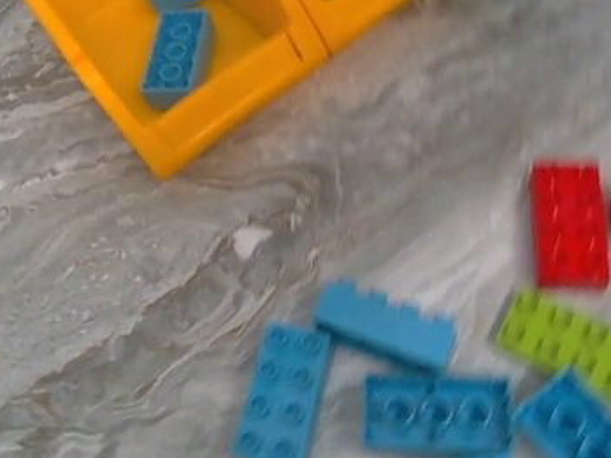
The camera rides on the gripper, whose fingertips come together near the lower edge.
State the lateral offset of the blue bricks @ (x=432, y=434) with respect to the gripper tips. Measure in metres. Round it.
0.05 metres right
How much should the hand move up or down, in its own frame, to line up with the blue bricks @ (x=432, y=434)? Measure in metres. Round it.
0.15 metres down
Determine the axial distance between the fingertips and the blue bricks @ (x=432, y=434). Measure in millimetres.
151 millimetres
